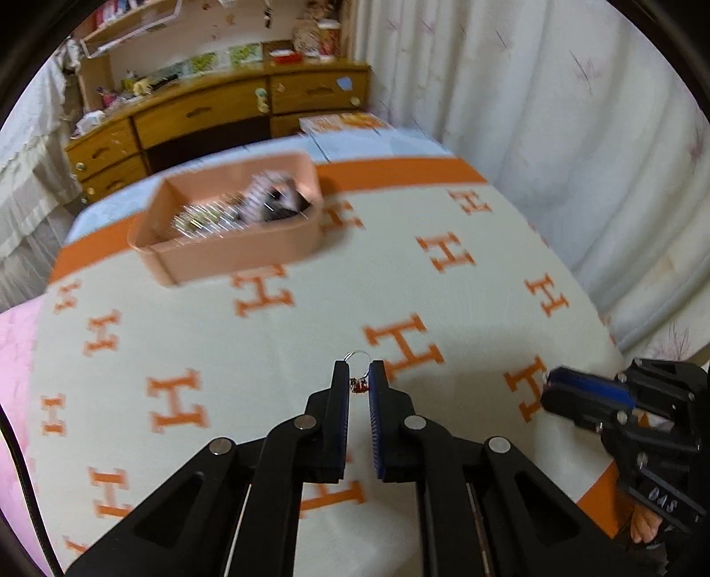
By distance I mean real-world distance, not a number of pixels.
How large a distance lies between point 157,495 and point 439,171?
16.49 inches

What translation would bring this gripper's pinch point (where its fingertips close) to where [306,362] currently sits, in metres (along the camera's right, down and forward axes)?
(-0.032, 0.007, 0.052)

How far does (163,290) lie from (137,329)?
0.144 feet

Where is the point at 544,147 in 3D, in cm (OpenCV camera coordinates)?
(29.3, -23.7, 29.4)

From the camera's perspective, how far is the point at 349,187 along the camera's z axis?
300 millimetres

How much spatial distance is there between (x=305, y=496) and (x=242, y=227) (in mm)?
217

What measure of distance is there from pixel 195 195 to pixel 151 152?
2.647ft

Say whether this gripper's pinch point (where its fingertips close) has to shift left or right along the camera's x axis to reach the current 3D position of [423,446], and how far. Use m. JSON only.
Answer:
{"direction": "right", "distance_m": 0.020}

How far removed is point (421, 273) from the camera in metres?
0.233

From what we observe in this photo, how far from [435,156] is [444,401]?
36.5 centimetres

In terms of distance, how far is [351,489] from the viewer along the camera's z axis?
137mm

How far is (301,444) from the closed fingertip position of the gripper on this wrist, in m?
0.061

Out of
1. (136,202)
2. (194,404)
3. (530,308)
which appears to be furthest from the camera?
(136,202)

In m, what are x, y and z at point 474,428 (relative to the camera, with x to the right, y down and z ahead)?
(0.083, 0.088, 0.161)

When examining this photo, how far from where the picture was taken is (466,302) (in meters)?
0.220

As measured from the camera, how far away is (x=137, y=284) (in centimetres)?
20.8

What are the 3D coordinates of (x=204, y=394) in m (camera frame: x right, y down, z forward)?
(-0.104, 0.065, 0.162)

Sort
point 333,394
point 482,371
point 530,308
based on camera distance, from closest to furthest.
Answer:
1. point 333,394
2. point 482,371
3. point 530,308

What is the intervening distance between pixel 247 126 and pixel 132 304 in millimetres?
847

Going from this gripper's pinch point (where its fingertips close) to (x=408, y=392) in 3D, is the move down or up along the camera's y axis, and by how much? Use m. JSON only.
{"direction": "down", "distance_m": 0.026}

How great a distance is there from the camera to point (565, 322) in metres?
0.214

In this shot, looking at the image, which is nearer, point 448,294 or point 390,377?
point 390,377

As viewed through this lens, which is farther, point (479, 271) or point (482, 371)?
point (479, 271)

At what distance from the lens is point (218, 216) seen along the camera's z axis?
23.6 centimetres

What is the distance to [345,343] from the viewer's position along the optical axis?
0.632ft

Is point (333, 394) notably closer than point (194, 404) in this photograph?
Yes

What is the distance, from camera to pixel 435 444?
6.8 centimetres
